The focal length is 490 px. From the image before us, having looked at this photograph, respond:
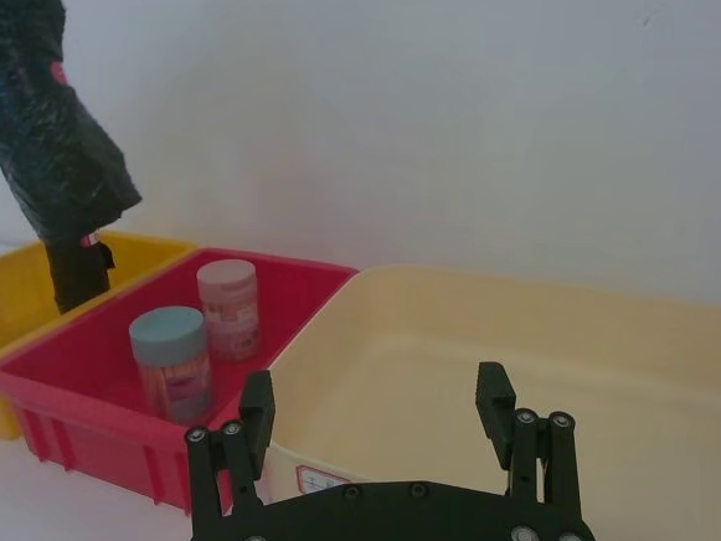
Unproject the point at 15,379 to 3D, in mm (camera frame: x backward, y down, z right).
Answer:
(-298, 68, -214)

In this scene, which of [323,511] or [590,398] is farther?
[590,398]

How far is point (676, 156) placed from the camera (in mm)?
397

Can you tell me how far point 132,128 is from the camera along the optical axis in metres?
0.56

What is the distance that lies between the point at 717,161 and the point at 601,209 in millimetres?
90

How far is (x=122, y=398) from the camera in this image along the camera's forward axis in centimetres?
38.4

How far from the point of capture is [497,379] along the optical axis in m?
0.16

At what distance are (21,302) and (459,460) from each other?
1.522 feet

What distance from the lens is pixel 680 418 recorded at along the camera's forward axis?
0.36 m

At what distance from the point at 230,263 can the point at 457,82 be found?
10.04 inches

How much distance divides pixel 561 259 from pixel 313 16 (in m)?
0.32

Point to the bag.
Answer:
[52,118]

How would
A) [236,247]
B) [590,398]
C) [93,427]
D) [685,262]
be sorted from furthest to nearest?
1. [236,247]
2. [685,262]
3. [590,398]
4. [93,427]

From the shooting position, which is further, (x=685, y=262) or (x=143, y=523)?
(x=685, y=262)

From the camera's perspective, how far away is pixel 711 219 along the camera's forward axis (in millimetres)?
405

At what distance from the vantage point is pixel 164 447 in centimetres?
25.6

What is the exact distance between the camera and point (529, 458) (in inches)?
5.35

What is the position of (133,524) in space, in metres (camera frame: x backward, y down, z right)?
(-0.283, 0.150, -0.134)
